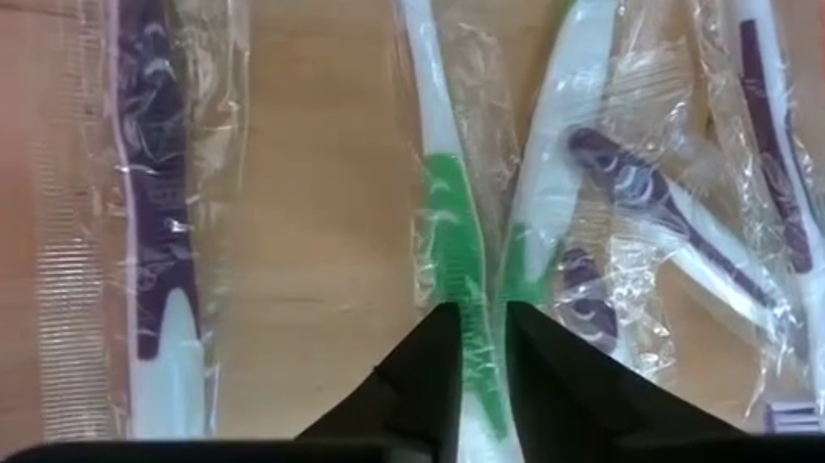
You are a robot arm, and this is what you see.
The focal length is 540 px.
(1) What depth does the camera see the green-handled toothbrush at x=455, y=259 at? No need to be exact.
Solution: 0.12 m
